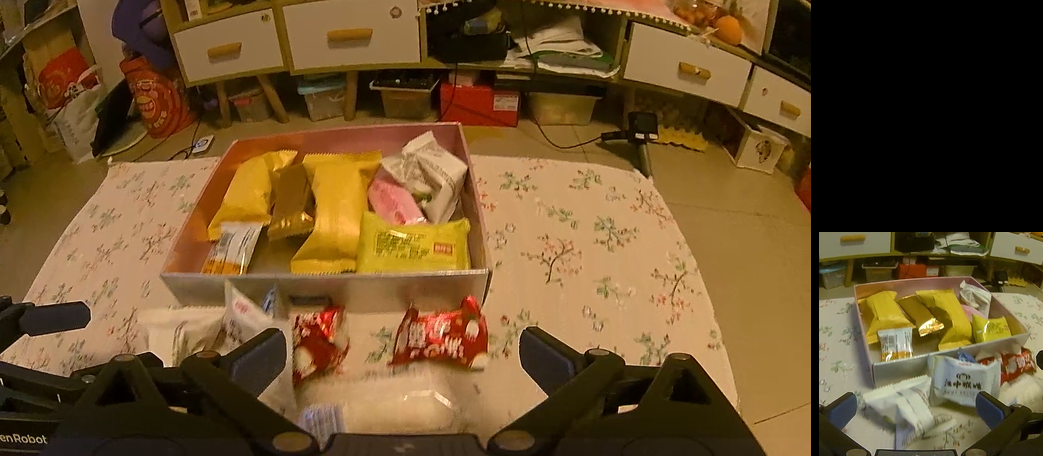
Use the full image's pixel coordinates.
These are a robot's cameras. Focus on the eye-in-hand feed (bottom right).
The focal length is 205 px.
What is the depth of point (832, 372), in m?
0.266
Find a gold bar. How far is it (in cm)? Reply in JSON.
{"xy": [920, 318], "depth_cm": 30.7}
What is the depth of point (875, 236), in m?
0.863
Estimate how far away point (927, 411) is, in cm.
18.7
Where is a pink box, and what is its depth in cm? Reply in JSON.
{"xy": [898, 371], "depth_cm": 24.0}
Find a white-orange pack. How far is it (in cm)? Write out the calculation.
Location: (896, 345)
Opposite edges: (881, 346), (911, 342)
Size in pixels = √((911 − 881)² + (346 − 342)²) = 30 px
True size ≈ 4.2 cm
Depth = focal length × true size / size in pixels = 205 × 4.2 / 30 = 28.7 cm
